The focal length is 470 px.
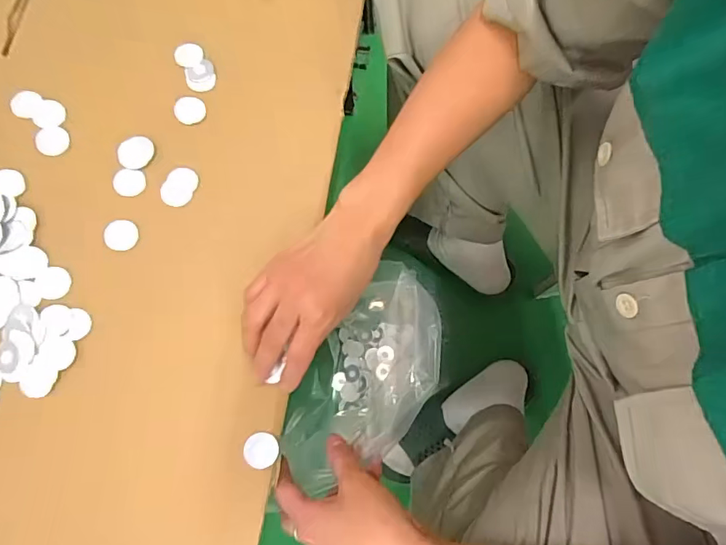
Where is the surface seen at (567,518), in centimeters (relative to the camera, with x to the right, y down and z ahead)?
(16.4, 19.6, 37.2)

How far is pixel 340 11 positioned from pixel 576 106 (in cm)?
24.8

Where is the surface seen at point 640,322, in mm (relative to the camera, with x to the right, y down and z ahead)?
(163, 29, 272)

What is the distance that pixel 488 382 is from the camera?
2.113 feet

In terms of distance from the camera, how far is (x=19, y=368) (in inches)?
15.34

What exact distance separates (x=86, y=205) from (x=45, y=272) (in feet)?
0.22

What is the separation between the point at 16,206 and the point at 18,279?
6.5 cm

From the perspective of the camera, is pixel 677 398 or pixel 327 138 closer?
pixel 677 398

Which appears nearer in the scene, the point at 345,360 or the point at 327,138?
the point at 327,138

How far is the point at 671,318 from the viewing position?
10.02 inches

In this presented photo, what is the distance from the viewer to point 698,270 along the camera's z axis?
0.788 ft

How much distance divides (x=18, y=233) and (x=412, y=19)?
1.310 feet

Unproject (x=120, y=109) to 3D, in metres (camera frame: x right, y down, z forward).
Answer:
(-0.219, -0.147, 0.440)

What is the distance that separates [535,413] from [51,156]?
0.78m

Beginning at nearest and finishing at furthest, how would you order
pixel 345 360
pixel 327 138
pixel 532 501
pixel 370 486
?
pixel 370 486
pixel 532 501
pixel 327 138
pixel 345 360

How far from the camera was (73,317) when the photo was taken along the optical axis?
40.2 centimetres

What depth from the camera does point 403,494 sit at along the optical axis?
0.66 meters

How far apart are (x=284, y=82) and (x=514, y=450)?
454 mm

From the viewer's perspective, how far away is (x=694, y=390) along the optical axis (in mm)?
229

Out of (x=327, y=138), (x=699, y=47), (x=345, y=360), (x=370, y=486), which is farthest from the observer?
(x=345, y=360)

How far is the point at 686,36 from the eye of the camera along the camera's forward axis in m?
0.22

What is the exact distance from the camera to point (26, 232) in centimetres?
41.5
